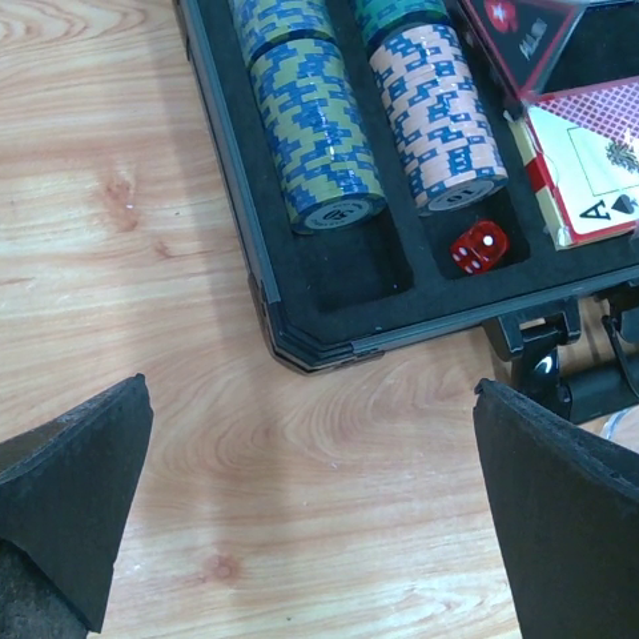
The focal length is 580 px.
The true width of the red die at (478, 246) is 2.4cm.
